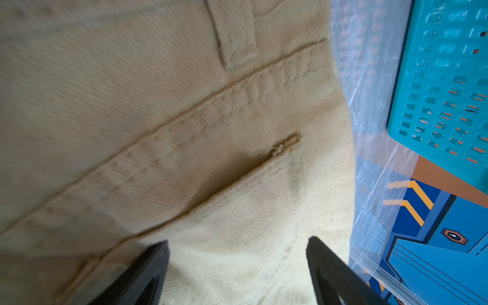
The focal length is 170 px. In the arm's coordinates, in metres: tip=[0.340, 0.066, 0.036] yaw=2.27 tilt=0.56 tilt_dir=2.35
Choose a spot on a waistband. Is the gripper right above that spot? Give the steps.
Waistband: at (237, 30)
Going straight down, the gripper lands at: (232, 236)
Gap right in the image ~ 0.009 m
Gap up in the image ~ 0.098 m
Image right, in the arm's axes = (cos(yaw), sin(yaw)) = (cos(2.27), sin(2.27)) = (-0.644, 0.765)
Image up, in the arm's axes = (-sin(yaw), cos(yaw)) = (-0.765, -0.644)
Move = gap right * image right + gap up * image up = 0.009 * (-0.644, 0.765) + 0.098 * (-0.765, -0.644) = (-0.081, -0.056) m
Target = tip + move = (0.340, 0.066) + (-0.081, -0.056) = (0.259, 0.010) m
Distance to move = sqrt((-0.081)**2 + (-0.056)**2) = 0.098 m
Lined up (within 0.02 m)? 0.098 >= 0.02, so no
